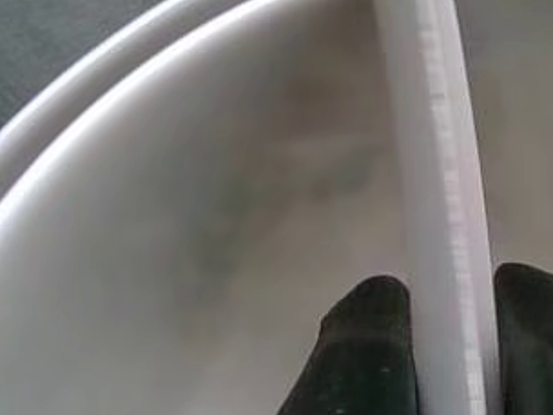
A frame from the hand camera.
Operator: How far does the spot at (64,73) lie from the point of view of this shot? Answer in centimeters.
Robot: 11.7 centimeters.
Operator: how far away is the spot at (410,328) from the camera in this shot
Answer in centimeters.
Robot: 7.4 centimeters.
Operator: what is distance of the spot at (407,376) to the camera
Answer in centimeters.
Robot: 6.8 centimeters.
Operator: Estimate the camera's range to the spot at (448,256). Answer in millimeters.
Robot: 76 millimeters.
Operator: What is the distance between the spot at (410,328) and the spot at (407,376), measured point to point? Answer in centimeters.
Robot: 0.8 centimeters.
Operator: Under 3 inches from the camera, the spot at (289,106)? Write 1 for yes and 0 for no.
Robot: 0
